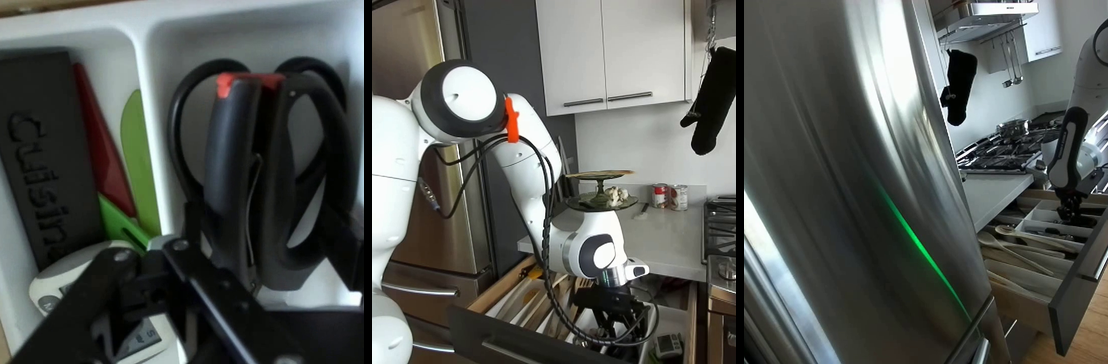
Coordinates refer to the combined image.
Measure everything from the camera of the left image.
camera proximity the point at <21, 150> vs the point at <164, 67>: point at <164, 67>
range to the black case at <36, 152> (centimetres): 18.8
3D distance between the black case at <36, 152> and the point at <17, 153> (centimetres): 0.9
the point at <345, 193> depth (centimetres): 16.4
